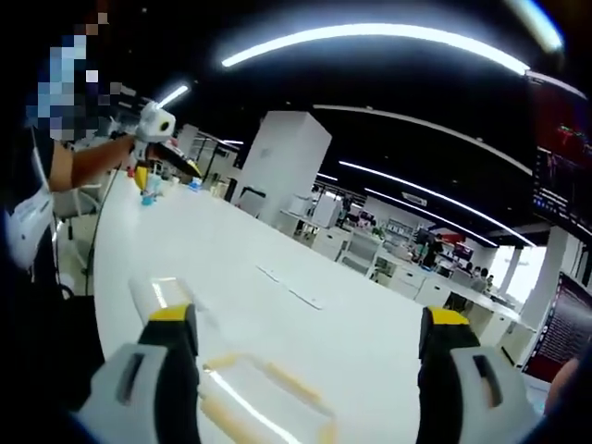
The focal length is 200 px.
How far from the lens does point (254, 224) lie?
1.381 metres

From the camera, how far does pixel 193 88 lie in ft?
10.518

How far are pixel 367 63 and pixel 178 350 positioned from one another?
8.460 feet

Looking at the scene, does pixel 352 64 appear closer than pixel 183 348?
No

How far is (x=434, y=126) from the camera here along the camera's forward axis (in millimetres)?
2055

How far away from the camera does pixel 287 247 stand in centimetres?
112.4

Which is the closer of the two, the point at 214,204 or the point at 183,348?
the point at 183,348

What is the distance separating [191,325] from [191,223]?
90.6 centimetres

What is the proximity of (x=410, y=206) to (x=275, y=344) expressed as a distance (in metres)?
6.006

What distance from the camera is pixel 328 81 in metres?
2.236

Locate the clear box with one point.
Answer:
(265,396)

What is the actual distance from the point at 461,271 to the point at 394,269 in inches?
78.86

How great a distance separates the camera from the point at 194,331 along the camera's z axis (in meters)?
0.090

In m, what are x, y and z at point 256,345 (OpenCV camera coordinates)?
(-0.099, 0.242, 0.328)

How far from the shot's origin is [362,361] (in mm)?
371

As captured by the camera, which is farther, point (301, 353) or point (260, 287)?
point (260, 287)

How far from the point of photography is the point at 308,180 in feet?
12.759

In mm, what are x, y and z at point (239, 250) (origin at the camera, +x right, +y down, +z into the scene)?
(-285, 108, 791)
